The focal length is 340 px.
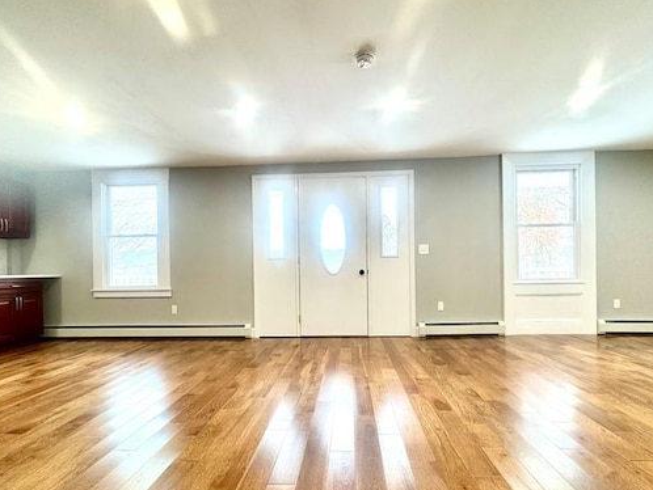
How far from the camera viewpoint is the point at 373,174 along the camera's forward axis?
4.71m

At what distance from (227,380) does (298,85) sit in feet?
7.84

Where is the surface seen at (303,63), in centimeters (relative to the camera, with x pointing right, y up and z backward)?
(-15, 121, -241)

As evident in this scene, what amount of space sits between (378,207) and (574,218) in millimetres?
2578

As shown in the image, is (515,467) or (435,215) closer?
(515,467)

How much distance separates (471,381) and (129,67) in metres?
3.38

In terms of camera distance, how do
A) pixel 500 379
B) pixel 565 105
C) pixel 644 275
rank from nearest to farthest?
pixel 500 379, pixel 565 105, pixel 644 275

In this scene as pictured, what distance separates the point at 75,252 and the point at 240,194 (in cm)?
251

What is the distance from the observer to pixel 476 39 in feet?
7.17

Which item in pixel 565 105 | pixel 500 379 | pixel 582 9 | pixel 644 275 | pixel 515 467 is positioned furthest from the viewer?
pixel 644 275

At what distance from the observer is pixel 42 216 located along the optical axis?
496 centimetres

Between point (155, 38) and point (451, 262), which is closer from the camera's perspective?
point (155, 38)

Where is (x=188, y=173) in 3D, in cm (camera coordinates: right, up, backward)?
(-192, 97, -488)

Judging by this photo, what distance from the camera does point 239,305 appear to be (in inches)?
186

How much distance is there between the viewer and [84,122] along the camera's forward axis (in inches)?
132

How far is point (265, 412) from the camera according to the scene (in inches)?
82.1

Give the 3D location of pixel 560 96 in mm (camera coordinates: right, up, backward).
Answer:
(1967, 1234, -2971)

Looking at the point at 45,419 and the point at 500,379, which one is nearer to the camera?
the point at 45,419

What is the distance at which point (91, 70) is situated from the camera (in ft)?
8.14

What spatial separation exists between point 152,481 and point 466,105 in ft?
11.2

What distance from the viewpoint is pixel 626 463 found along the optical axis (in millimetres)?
1462

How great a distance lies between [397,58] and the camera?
7.74 ft

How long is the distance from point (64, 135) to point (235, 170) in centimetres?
187
